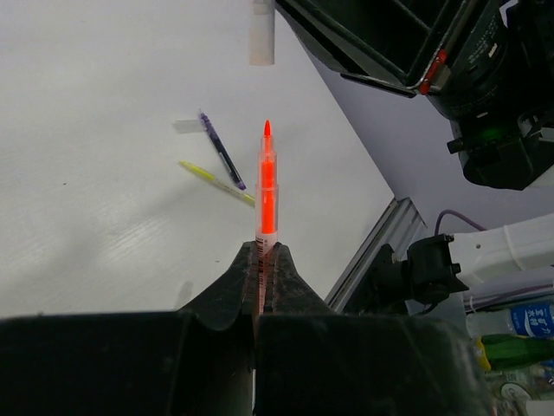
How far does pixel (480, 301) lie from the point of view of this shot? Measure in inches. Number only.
31.0
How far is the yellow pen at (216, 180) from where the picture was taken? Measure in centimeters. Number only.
42.5
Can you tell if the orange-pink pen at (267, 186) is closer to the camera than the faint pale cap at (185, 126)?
Yes.
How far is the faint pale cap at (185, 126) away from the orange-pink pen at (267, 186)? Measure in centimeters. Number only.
32.0
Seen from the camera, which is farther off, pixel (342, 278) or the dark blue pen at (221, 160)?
pixel (342, 278)
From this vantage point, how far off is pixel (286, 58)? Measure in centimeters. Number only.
65.4
